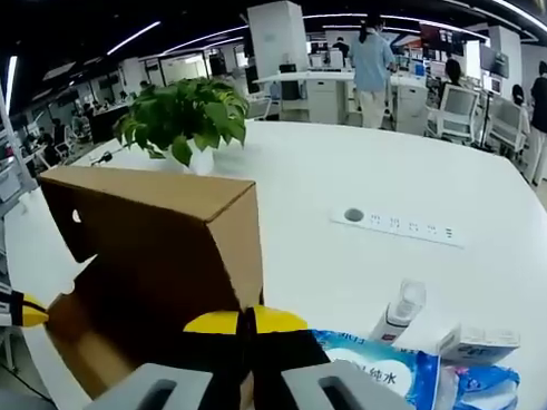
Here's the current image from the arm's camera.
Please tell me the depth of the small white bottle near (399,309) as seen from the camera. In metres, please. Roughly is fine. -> From the lens, the small white bottle near (399,309) is about 0.18 m away.
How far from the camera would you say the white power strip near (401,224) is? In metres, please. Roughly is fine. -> The white power strip near (401,224) has a depth from the camera of 0.41 m.
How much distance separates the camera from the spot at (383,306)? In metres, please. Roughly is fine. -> The spot at (383,306) appears at a camera distance of 0.29 m.
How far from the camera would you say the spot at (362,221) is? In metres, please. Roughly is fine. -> The range from the camera to the spot at (362,221) is 0.44 m.
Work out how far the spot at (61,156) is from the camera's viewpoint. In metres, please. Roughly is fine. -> The camera sees the spot at (61,156) at a depth of 3.50 m.
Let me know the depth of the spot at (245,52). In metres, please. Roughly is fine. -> The depth of the spot at (245,52) is 4.98 m.
